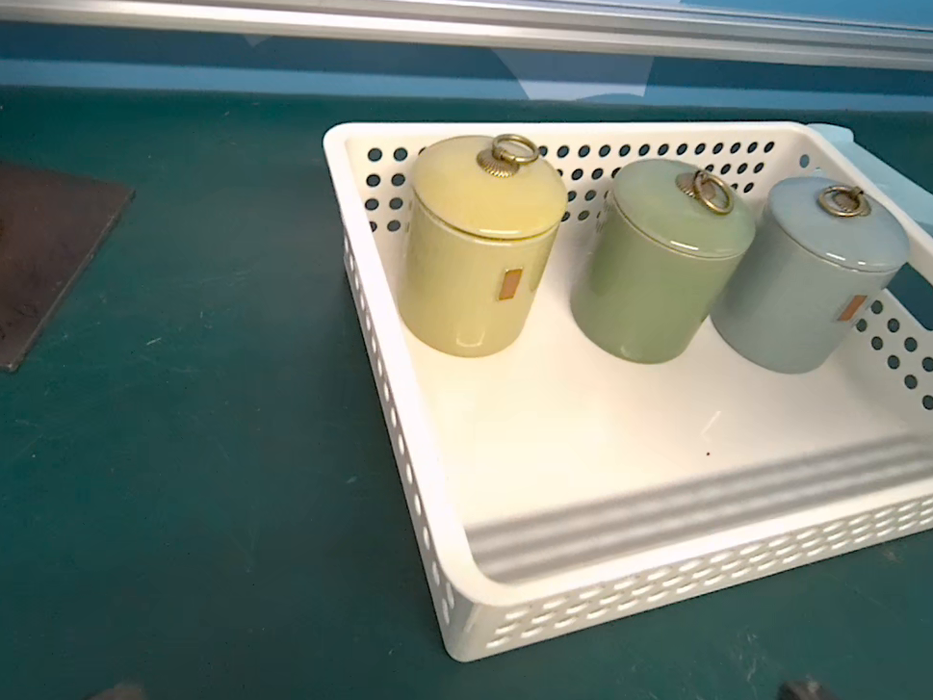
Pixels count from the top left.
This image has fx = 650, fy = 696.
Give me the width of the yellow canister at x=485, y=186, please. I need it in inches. About 3in across.
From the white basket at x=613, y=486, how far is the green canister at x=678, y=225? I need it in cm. About 12cm, straight-line.
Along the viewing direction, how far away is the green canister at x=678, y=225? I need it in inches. The green canister at x=678, y=225 sits about 13in away.
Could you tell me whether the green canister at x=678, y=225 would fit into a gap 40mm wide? No.
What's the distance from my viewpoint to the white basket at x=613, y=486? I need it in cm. The depth is 32cm.
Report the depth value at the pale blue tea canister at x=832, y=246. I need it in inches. Its depth is about 13in.
